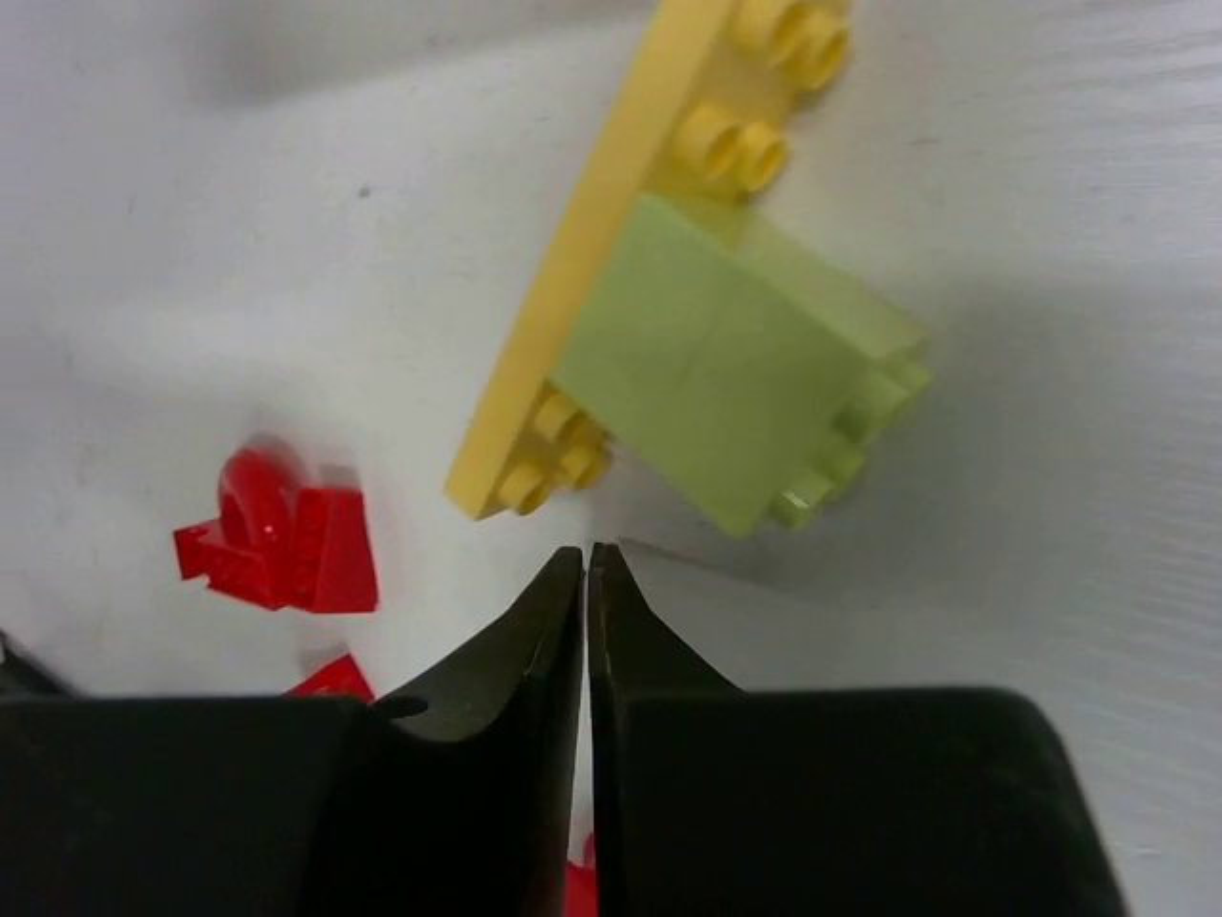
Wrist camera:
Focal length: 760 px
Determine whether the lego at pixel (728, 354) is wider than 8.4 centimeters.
No.
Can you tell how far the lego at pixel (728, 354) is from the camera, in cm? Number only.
9.8
